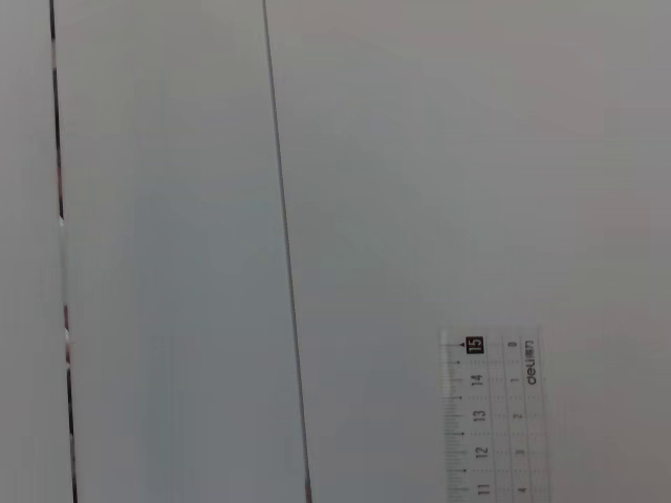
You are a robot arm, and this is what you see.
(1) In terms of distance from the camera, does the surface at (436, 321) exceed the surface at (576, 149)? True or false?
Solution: true
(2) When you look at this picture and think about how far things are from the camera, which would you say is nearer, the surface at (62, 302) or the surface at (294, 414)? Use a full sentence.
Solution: Comparing the surface at (62, 302) and the surface at (294, 414), the smaller distance from the camera belongs to the surface at (294, 414).
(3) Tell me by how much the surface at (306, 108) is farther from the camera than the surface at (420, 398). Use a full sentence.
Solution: The surface at (306, 108) sits deeper in the scene than the surface at (420, 398), by 8.2 centimetres.
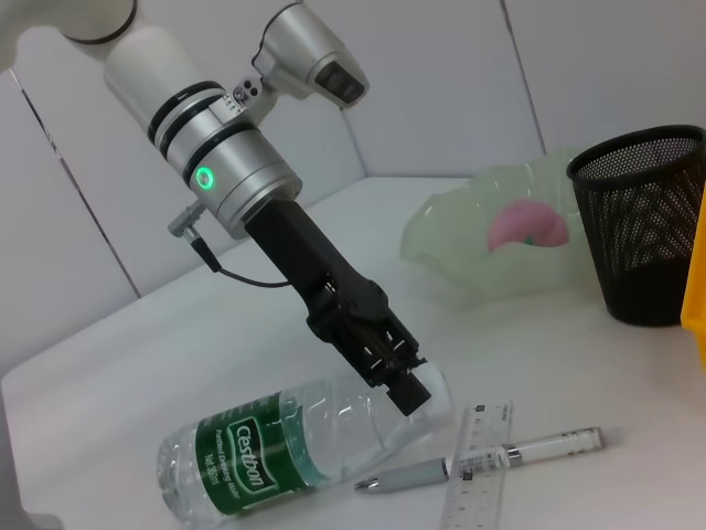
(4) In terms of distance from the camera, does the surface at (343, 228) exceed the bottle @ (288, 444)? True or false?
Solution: true
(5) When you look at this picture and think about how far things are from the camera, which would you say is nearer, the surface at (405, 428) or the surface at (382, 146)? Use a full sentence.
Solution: Comparing the surface at (405, 428) and the surface at (382, 146), the smaller distance from the camera belongs to the surface at (405, 428).
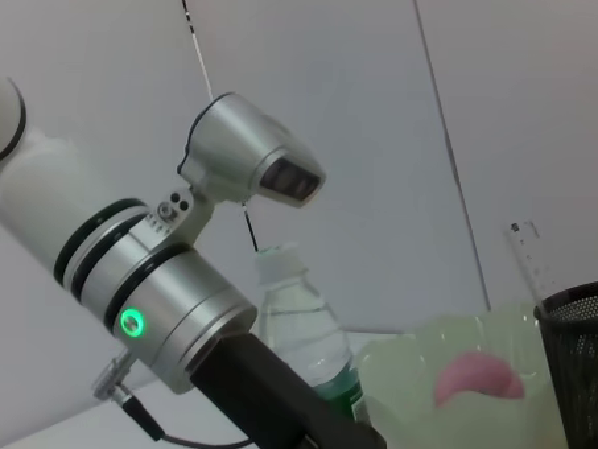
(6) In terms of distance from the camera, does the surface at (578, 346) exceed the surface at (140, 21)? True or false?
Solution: false
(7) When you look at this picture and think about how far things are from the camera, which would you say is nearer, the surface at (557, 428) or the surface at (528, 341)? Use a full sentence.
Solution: Comparing the surface at (557, 428) and the surface at (528, 341), the smaller distance from the camera belongs to the surface at (557, 428).
